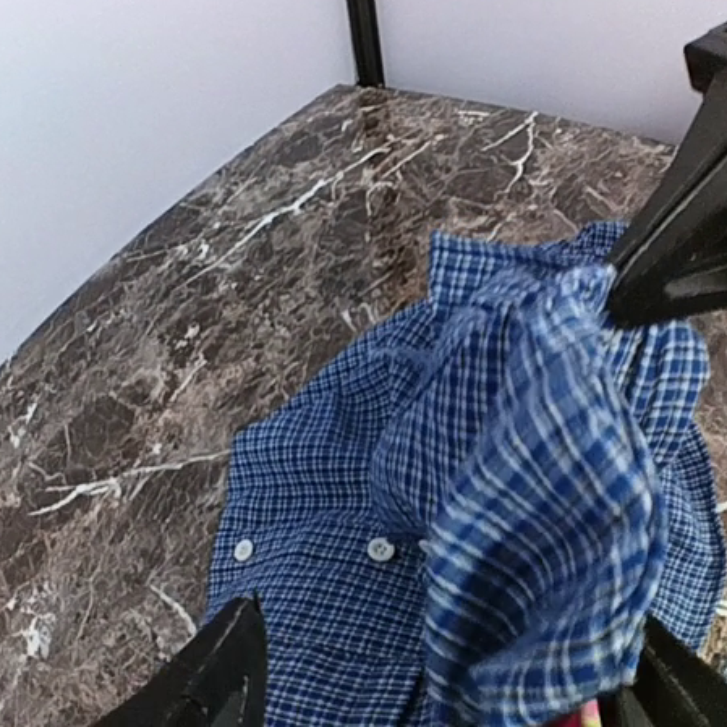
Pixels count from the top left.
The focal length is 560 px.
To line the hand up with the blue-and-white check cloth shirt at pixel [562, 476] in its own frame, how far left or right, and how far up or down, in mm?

right: 27, up: 23

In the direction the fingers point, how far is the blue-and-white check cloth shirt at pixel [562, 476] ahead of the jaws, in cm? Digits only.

1.6

